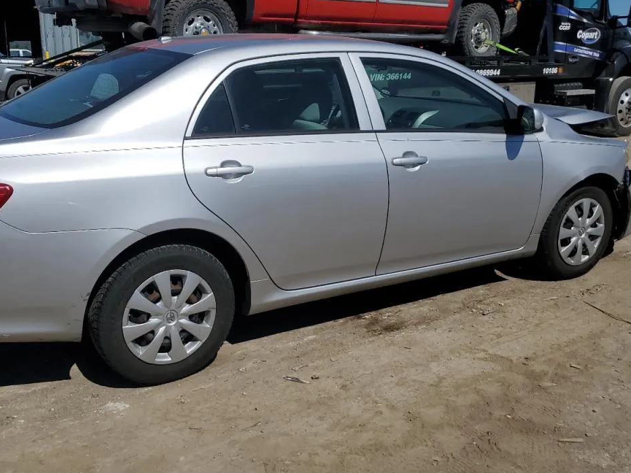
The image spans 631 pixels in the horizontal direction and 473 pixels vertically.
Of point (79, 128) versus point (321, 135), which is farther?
point (321, 135)

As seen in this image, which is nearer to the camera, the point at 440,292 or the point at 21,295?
the point at 21,295

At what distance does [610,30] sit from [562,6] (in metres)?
1.20

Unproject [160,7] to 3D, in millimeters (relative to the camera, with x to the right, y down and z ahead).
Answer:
(-1505, -2236, 6917)

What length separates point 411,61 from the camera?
4220 mm

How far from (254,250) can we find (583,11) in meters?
8.71

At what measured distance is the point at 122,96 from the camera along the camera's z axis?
10.9 feet

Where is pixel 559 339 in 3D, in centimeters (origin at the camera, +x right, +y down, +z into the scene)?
(135, 57, 412)

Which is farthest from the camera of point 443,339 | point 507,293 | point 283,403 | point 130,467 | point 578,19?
point 578,19

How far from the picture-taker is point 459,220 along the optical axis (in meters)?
4.26

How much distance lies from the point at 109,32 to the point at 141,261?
5441 mm

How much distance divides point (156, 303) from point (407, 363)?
1.33 meters

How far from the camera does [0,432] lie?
3030 millimetres

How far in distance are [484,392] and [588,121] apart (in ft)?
8.78

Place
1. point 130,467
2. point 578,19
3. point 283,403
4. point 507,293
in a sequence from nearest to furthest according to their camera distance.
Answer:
point 130,467, point 283,403, point 507,293, point 578,19

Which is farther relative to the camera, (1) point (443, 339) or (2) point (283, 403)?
(1) point (443, 339)

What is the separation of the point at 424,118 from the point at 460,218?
63 cm

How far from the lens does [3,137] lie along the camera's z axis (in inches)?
123

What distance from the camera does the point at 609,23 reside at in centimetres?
1087

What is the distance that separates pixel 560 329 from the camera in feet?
14.0

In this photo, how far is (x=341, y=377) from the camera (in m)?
3.61

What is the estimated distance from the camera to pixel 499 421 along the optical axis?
10.7 ft

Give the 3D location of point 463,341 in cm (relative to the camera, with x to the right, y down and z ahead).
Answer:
(82, 58, 407)
